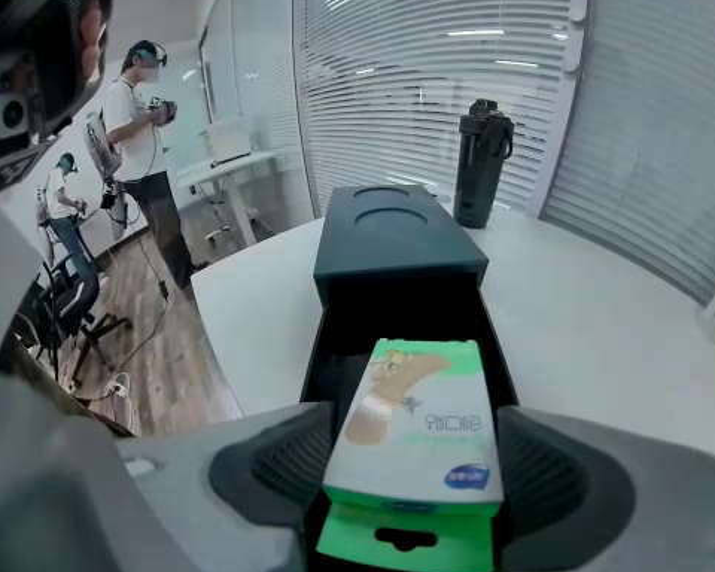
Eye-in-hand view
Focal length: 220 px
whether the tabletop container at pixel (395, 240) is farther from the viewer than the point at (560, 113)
no
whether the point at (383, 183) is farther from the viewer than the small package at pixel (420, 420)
yes
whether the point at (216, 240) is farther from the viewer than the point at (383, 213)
yes
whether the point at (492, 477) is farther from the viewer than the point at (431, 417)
no
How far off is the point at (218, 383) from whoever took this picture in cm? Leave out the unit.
111.1
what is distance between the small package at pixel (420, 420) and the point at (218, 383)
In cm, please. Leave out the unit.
137.2
